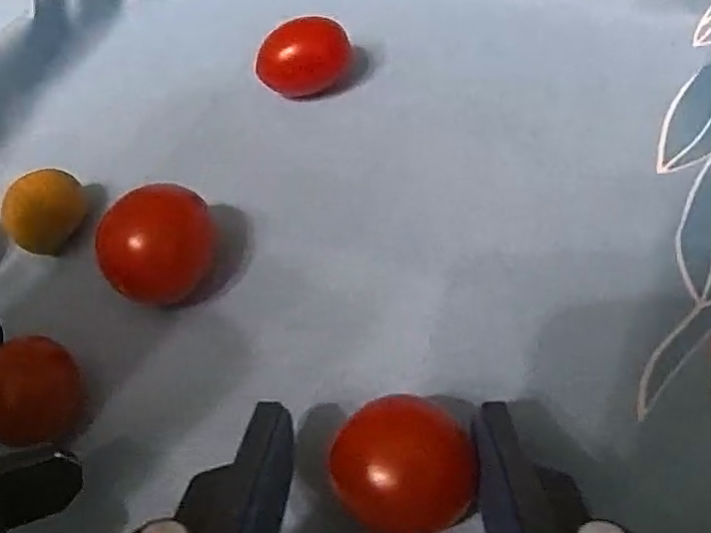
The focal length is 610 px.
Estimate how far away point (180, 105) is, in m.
0.197
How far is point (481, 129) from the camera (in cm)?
17.5
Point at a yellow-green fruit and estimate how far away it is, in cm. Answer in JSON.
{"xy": [44, 207], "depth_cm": 15.7}
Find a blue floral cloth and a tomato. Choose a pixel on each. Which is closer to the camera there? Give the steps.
Blue floral cloth: at (637, 13), depth ≈ 18.9 cm
Tomato: at (398, 459), depth ≈ 10.5 cm
Depths: 10.5 < 18.9
Closer to the camera: tomato
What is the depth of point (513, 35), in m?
0.195
